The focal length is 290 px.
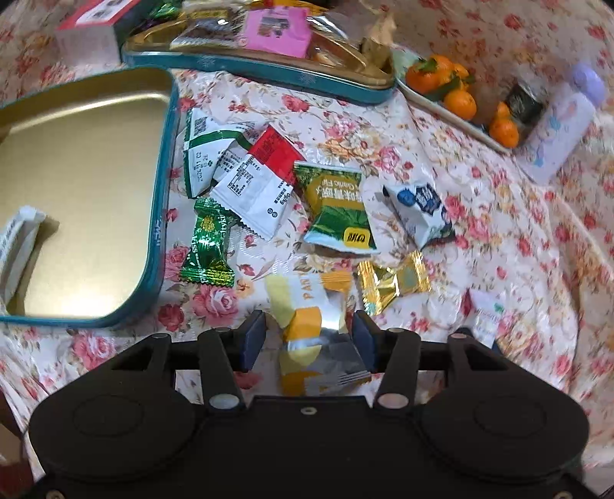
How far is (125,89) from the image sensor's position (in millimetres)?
185

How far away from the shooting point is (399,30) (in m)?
0.301

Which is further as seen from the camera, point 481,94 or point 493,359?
point 481,94

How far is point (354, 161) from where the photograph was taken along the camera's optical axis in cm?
21.8

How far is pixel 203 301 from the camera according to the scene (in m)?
0.156

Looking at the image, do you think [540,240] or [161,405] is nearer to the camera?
[161,405]

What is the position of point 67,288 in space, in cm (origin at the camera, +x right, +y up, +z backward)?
(-15.8, -2.5, -13.5)

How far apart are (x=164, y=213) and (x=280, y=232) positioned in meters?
0.076

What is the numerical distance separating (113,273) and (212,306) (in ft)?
0.228

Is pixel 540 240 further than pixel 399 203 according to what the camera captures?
Yes

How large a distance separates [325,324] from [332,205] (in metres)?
0.070

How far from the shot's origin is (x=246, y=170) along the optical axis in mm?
170

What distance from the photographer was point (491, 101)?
0.264 m

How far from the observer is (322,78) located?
0.742 feet

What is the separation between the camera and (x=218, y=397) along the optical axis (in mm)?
60

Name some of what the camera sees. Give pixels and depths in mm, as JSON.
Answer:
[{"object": "green candy", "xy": [207, 246], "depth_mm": 155}, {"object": "open teal-rimmed tin", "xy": [165, 192], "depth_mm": 158}, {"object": "gold packet", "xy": [392, 284], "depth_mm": 171}, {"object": "green garlic packet", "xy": [338, 207], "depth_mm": 171}]

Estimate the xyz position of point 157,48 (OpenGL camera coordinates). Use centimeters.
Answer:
(-14.5, 19.2, -19.3)

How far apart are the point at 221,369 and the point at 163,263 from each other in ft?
0.345
